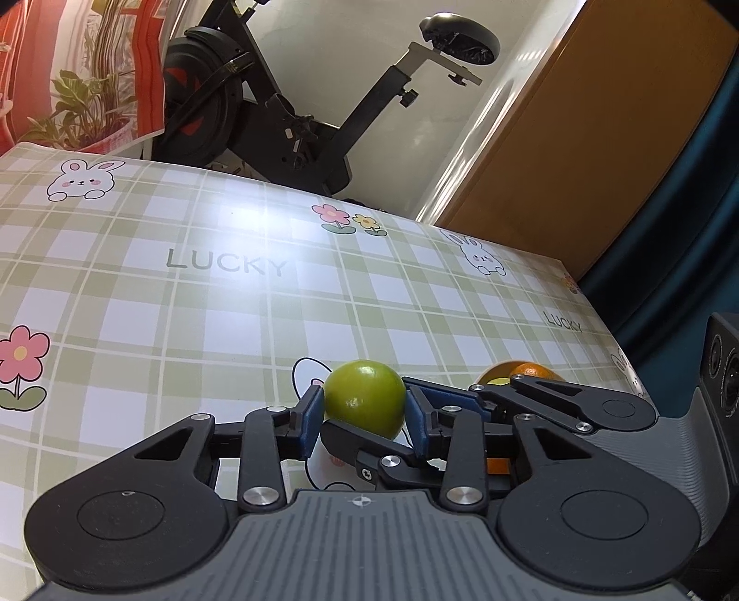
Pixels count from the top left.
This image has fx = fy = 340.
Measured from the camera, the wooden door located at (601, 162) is 46.0 centimeters away.
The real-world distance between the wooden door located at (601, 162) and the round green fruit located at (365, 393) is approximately 60.4 centimeters.
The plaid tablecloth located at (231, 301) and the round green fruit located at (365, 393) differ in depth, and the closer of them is the round green fruit.
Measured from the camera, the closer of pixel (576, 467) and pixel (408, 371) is pixel (576, 467).
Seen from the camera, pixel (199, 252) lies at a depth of 22.8 centimeters.
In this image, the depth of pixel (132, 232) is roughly 21.1 centimeters.
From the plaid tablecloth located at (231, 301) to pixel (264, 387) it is 6.5 centimeters.
